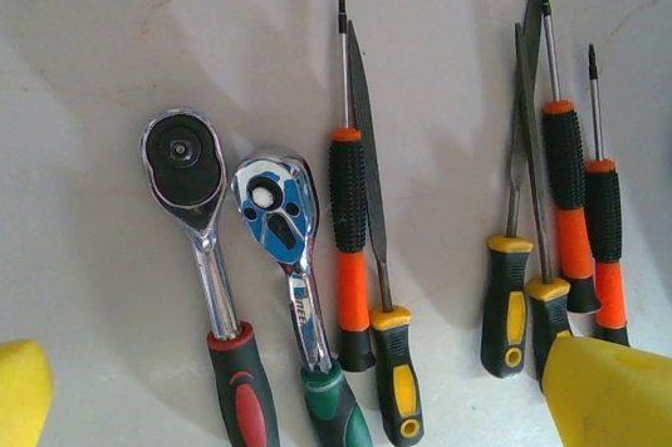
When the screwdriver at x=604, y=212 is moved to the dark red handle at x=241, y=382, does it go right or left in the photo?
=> left
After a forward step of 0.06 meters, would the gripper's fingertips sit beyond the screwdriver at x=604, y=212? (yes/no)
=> no
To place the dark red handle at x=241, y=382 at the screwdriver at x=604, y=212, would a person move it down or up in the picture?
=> up
